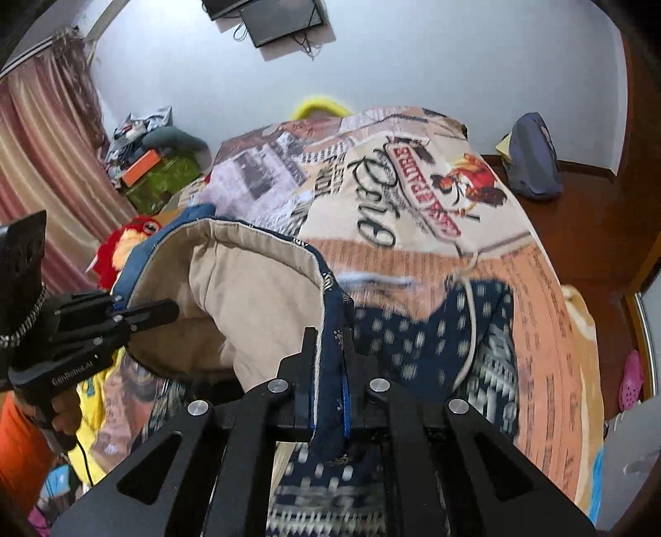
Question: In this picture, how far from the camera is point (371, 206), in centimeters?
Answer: approximately 39.0 cm

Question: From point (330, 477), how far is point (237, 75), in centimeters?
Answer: approximately 172.0 cm

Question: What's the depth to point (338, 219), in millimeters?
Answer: approximately 376 mm

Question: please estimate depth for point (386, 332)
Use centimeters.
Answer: approximately 25.5 cm

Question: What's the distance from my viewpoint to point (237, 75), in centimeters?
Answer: approximately 111.1 cm

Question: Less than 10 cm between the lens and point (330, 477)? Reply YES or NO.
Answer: NO

